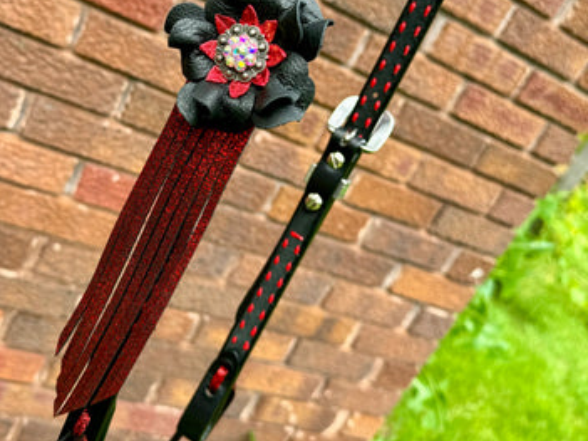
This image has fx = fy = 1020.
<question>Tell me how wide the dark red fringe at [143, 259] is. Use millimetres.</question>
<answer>About 47 mm, judging by the image.</answer>
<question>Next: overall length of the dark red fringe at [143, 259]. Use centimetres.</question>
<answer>Estimated 19.1 cm.</answer>
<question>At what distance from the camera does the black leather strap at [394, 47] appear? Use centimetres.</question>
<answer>Around 67.2 cm.</answer>
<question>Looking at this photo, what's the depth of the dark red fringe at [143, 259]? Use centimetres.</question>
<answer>Close to 61.1 cm.</answer>
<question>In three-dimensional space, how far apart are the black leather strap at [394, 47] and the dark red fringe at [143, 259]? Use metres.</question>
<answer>Around 0.216 m.</answer>
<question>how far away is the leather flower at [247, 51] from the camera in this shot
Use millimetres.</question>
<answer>Maybe 577 mm.</answer>
